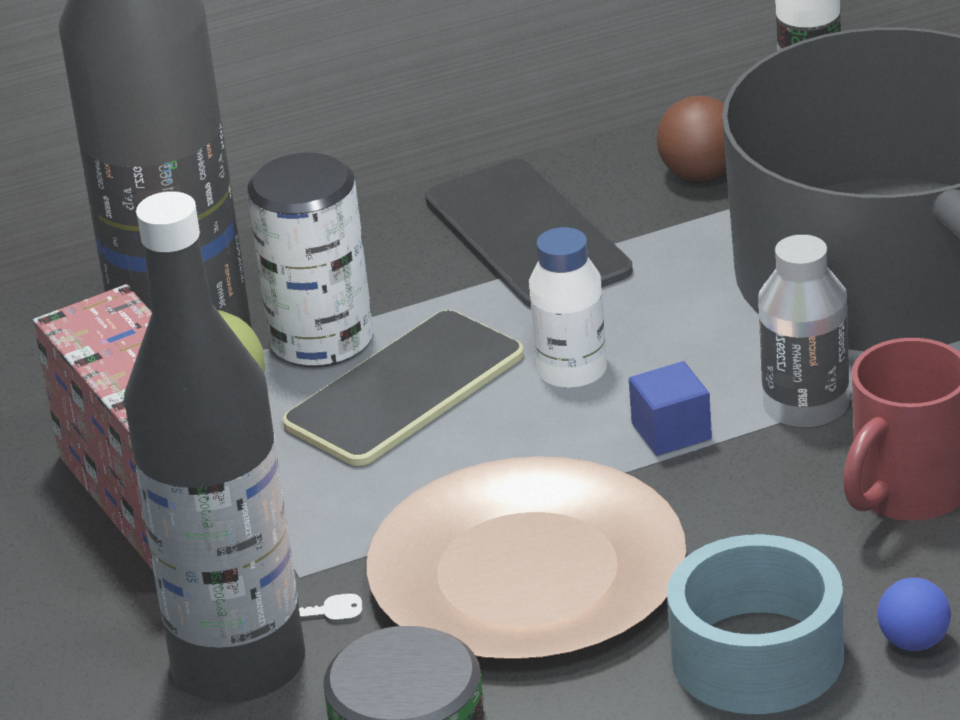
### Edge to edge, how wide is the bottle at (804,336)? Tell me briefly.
Best guess: 0.05 meters.

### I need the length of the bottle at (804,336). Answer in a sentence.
It's about 0.12 meters long.

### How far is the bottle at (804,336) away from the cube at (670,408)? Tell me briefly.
Estimated: 0.09 meters.

